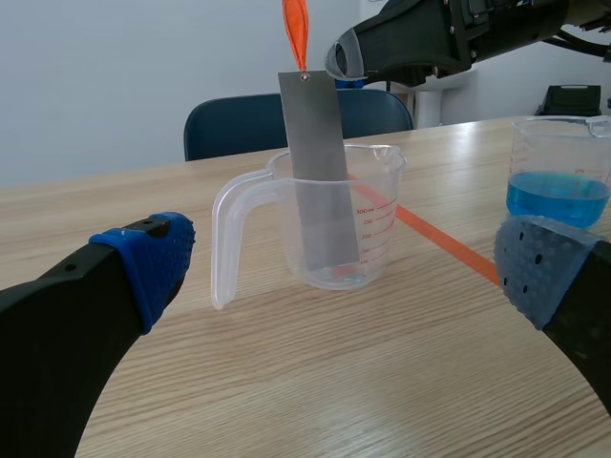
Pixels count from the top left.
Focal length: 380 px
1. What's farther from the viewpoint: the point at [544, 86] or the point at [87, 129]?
point at [544, 86]
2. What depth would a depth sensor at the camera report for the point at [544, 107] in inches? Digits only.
86.5
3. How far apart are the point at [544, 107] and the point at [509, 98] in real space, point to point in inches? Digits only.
9.0
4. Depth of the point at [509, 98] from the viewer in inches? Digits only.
85.5
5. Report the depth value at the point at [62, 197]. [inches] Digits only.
19.0
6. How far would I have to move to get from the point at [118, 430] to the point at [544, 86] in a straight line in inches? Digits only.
104.5
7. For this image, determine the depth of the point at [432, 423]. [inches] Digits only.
6.7
